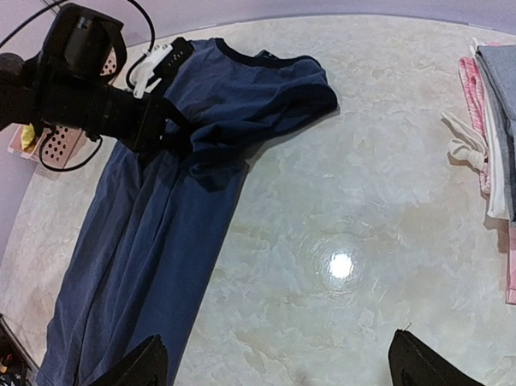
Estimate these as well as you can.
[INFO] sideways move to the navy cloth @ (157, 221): 14.5 cm left
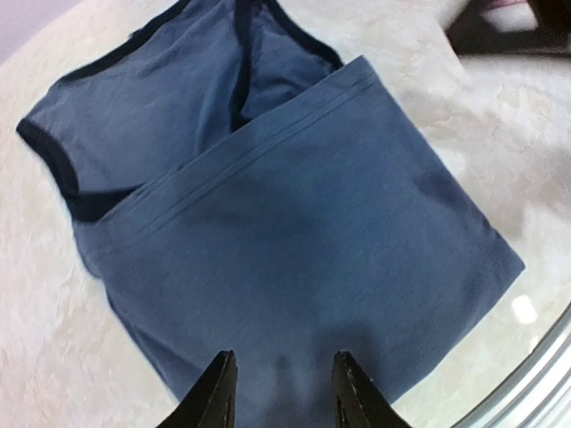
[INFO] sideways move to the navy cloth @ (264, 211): 1.4 cm left
